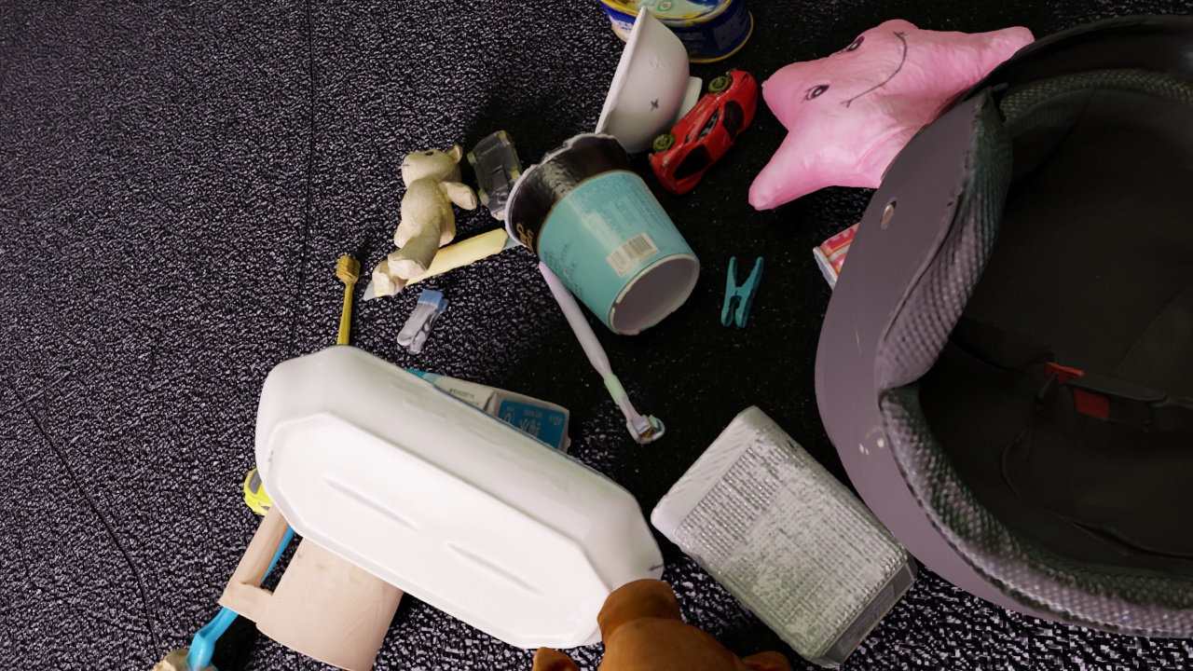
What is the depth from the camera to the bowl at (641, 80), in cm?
67.4
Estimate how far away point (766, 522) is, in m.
0.435
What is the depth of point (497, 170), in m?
0.723
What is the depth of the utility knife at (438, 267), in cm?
73.2
